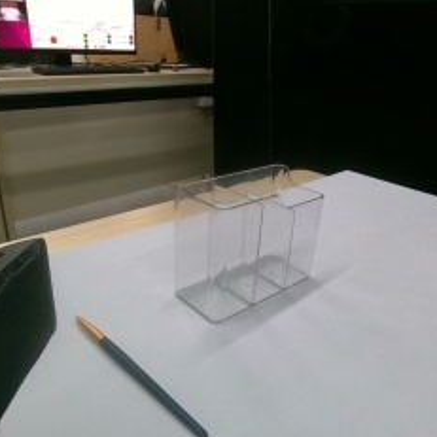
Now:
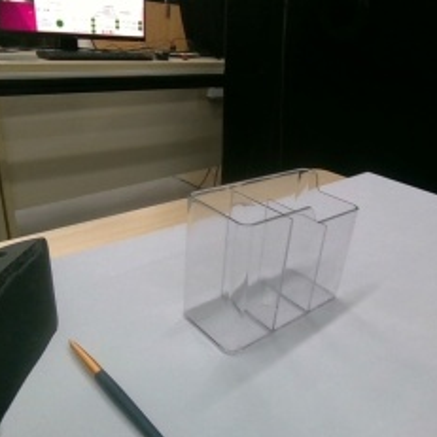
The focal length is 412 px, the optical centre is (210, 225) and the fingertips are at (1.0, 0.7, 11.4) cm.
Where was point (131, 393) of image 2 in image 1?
[131, 354]
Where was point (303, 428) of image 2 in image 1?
[277, 378]
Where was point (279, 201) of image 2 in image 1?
[255, 192]
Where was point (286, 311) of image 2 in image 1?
[264, 288]
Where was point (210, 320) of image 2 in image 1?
[198, 298]
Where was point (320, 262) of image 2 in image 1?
[292, 245]
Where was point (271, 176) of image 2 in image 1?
[247, 171]
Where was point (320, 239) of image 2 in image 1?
[290, 224]
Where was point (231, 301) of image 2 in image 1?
[216, 282]
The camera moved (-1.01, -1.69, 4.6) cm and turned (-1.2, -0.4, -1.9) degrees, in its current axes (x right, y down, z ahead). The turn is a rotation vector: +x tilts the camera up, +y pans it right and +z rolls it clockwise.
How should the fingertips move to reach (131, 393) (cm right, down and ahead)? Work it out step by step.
Match in image 1: (131, 354)
Lens distortion: small
Without the rotation = (131, 354) rotated by (1.2, 0.4, 1.9) degrees = (130, 342)
Disparity in y = 342 - 393 = -51 px
Pixels from centre = 342 - 225 = 117 px
Depth = (focal length * move down - pixels from centre * move ahead) / disparity = (412 * (-1.69) - 117 * 4.6) / (-51) = (-696.28 - 538.2) / (-51) = -1234.48 / (-51) = 24.2 cm
Right of the camera = (x - centre x) * depth / focal length = (131 - 210) * 24.2 / 412 = -4.6 cm
Down from the camera = (y - centre y) * depth / focal length = (393 - 225) * 24.2 / 412 = 9.9 cm
From the fingertips = (right, down, depth) - fingertips = (-4.6, 9.9, 24.2) - (1.0, 0.7, 11.4) = (-5.6, 9.2, 12.8) cm
Would the fingertips close on that exact spot? no
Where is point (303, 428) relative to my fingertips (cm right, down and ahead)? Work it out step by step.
Match in image 1: (277, 378)
Lens distortion: small
Without the rotation = (277, 378) rotated by (1.2, 0.4, 1.9) degrees = (274, 371)
Disparity in y = 371 - 428 = -57 px
Pixels from centre = 371 - 225 = 146 px
Depth = (focal length * move down - pixels from centre * move ahead) / disparity = (412 * (-1.69) - 146 * 4.6) / (-57) = (-696.28 - 671.6) / (-57) = -1367.88 / (-57) = 24.0 cm
Right of the camera = (x - centre x) * depth / focal length = (303 - 210) * 24.0 / 412 = 5.4 cm
Down from the camera = (y - centre y) * depth / focal length = (428 - 225) * 24.0 / 412 = 11.8 cm
From the fingertips = (right, down, depth) - fingertips = (5.4, 11.8, 24.0) - (1.0, 0.7, 11.4) = (4.4, 11.1, 12.6) cm
Would the fingertips close on that exact spot? no
